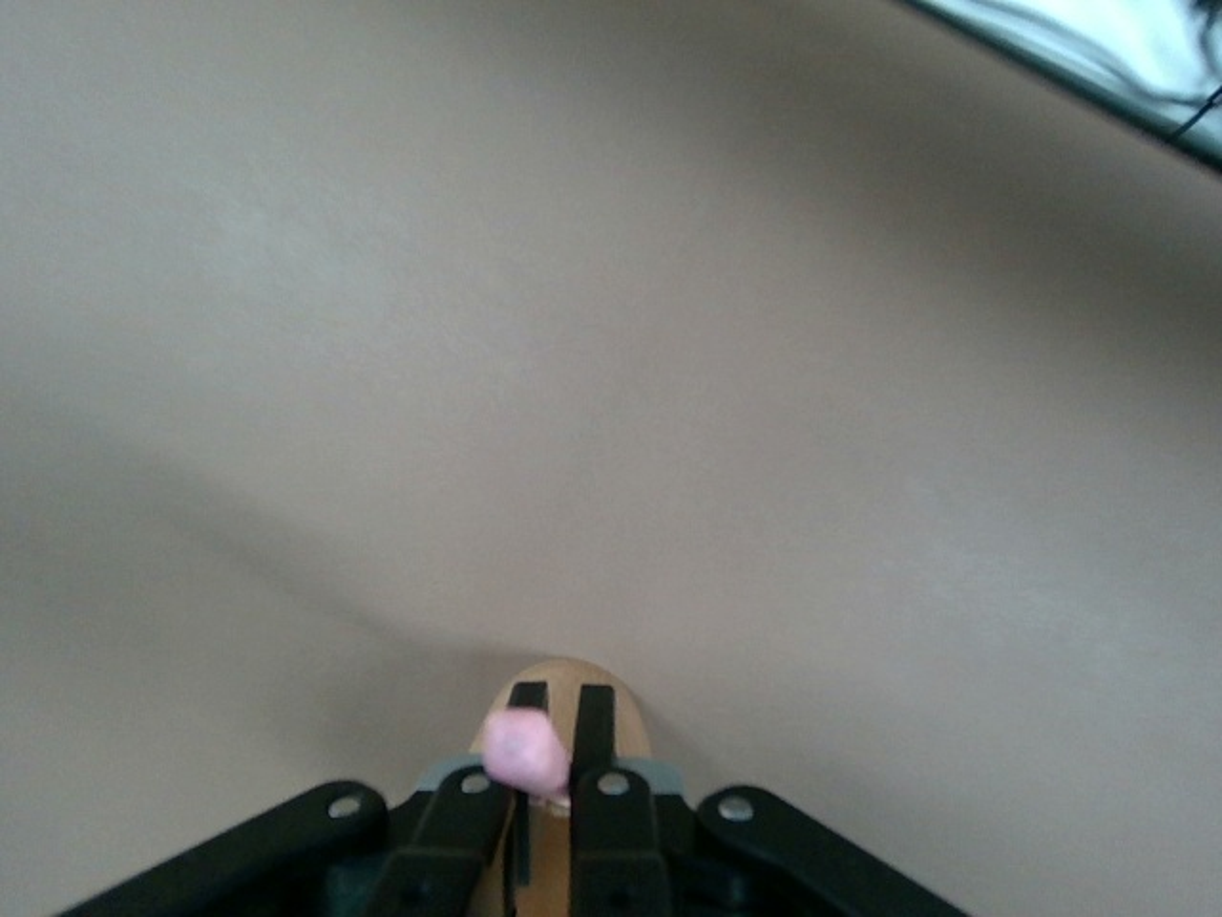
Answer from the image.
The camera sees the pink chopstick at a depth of 13 cm.
